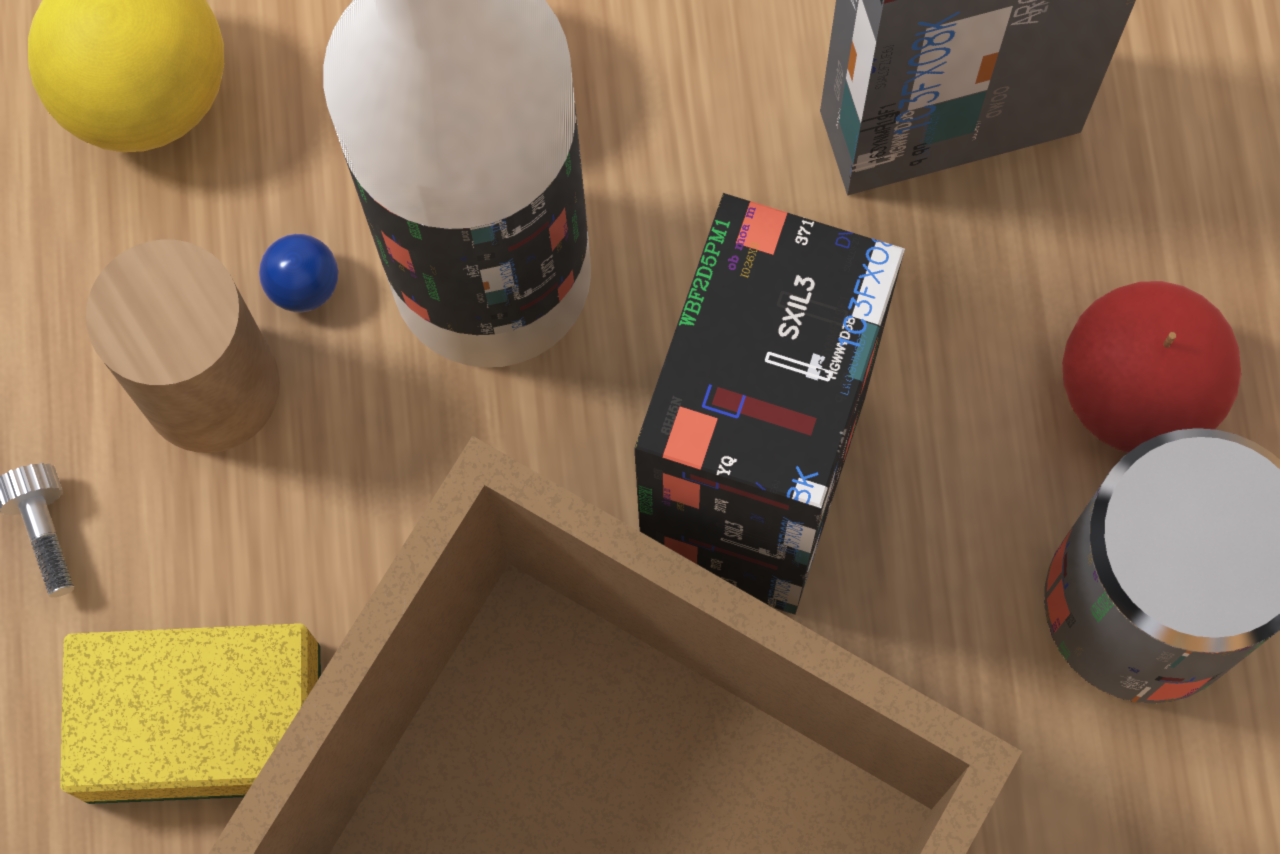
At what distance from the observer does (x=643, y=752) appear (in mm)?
872

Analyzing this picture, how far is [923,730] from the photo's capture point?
0.76 meters

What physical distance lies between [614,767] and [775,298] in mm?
210

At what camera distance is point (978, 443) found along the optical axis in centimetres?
90.4

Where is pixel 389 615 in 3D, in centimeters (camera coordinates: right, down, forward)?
(-7.9, 5.9, 76.8)

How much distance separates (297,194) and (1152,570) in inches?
14.18

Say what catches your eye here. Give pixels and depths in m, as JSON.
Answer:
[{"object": "box", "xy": [762, 395], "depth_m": 0.738}, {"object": "bolt", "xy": [31, 504], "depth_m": 0.886}]

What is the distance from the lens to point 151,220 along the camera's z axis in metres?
0.93

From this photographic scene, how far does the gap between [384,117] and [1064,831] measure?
357 mm

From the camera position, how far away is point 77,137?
90.7cm

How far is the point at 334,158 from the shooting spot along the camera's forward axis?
0.94 metres

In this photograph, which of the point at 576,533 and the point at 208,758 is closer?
the point at 576,533

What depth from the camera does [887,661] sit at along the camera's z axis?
0.88m

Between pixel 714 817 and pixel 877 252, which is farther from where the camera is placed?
pixel 714 817

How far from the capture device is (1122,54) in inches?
37.23

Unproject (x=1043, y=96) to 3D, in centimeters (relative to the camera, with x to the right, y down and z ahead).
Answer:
(14.7, -12.0, 88.7)

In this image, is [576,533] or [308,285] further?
[308,285]

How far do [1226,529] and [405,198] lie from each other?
282 millimetres
